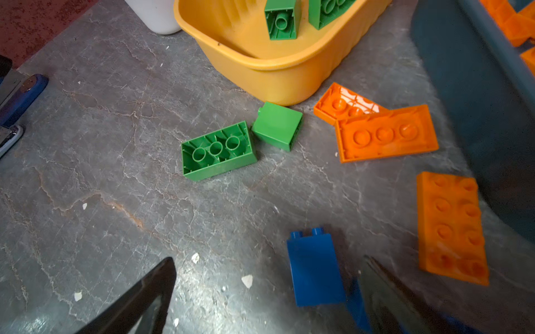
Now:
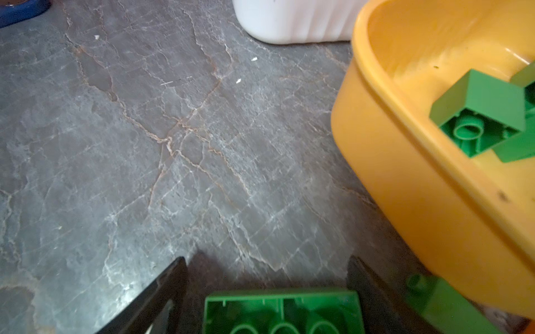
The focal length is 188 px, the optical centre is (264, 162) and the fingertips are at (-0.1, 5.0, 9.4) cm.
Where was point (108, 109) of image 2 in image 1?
[100, 114]
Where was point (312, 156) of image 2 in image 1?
[209, 83]
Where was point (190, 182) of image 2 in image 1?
[150, 125]
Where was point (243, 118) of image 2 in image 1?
[168, 83]
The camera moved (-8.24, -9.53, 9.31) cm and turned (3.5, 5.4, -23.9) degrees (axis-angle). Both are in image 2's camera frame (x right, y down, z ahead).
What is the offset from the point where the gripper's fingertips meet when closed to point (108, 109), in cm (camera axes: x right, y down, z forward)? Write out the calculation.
Same point in image 1: (100, 114)
Lens distortion: small
Without the rotation = (100, 114) rotated by (-3.5, -5.4, 23.9) degrees = (106, 53)
Shift in y = 53 - 109 = -56 px
Pixels from centre = 53 - 162 = -109 px
Depth = (focal length · move down - pixels from centre · move ahead) / shift = (188 · (-9.53) - (-109) · 9.31) / (-56) = (-1791.64 - (-1014.79)) / (-56) = -776.85 / (-56) = 13.9 cm
Right of the camera ≈ -11.5 cm
Down from the camera ≈ -3.7 cm
From the fingertips = (right, down, depth) - fingertips = (-11.5, -3.7, 13.9) - (-0.1, 5.0, 9.4) = (-11.4, -8.7, 4.5) cm
Would the fingertips close on that exact spot? no
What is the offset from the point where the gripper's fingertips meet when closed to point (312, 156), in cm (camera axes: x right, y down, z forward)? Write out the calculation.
Same point in image 1: (209, 83)
Lens distortion: small
Without the rotation = (209, 83) rotated by (-3.5, -5.4, 23.9) degrees = (226, 75)
Shift in x = 226 - 312 = -86 px
Pixels from centre = 226 - 264 = -38 px
Depth = (focal length · move right - pixels from centre · move ahead) / shift = (188 · (-8.24) - (-38) · 9.31) / (-86) = (-1549.12 - (-353.78)) / (-86) = -1195.34 / (-86) = 13.9 cm
Right of the camera = (x - centre x) · depth / focal length = (312 - 264) · 13.9 / 188 = 3.5 cm
Down from the camera = (y - centre y) · depth / focal length = (156 - 162) · 13.9 / 188 = -0.4 cm
From the fingertips = (right, down, depth) - fingertips = (3.5, -0.4, 13.9) - (-0.1, 5.0, 9.4) = (3.6, -5.4, 4.5) cm
Would the fingertips close on that exact spot? no
